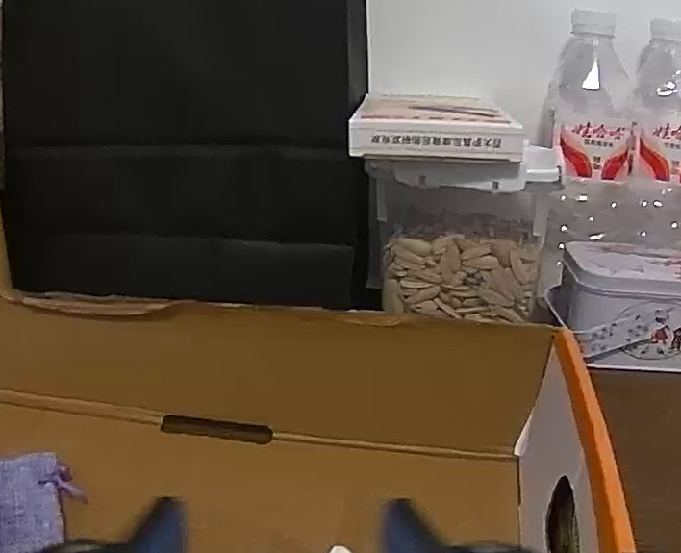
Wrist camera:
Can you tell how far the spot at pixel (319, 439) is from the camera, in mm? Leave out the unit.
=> 344
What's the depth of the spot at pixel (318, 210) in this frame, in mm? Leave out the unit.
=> 453
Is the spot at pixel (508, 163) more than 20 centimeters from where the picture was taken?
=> Yes
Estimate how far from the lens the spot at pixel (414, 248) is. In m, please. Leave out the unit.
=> 0.441
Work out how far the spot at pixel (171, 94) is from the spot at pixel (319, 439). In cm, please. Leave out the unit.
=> 24.8
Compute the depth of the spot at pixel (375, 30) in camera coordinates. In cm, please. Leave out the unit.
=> 52.7
